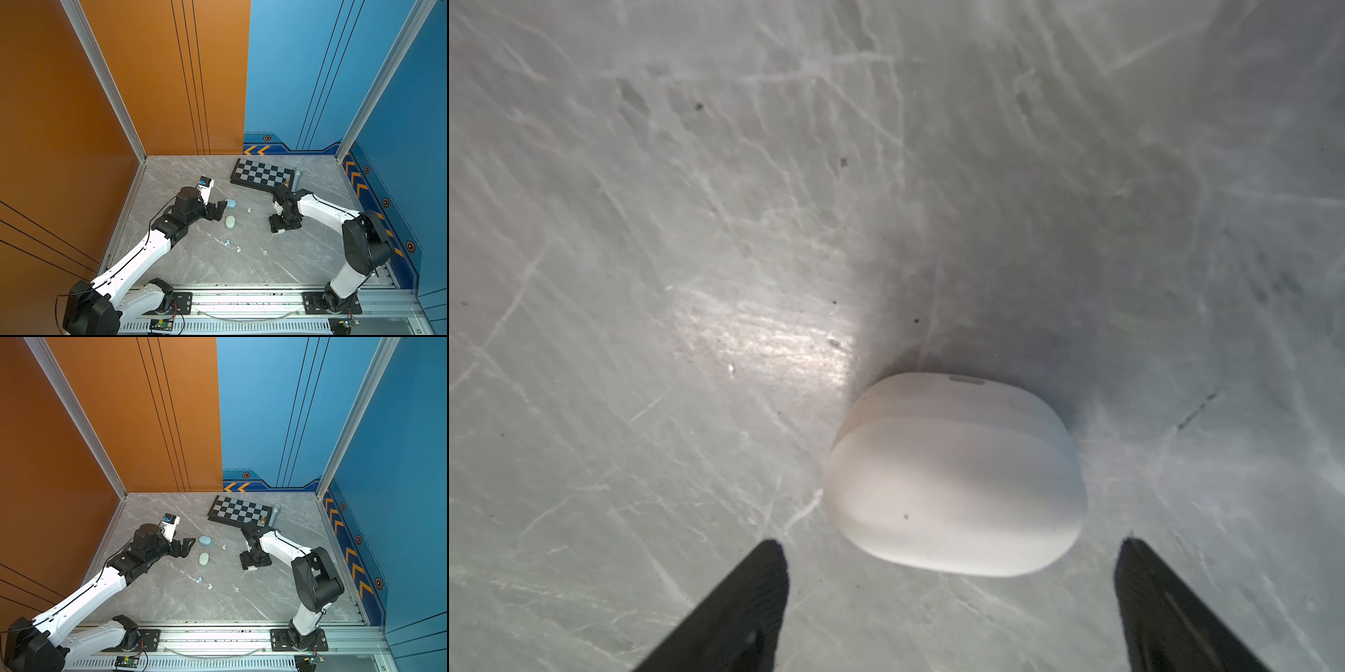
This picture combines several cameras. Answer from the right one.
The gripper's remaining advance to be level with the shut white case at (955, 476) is 0.005 metres.
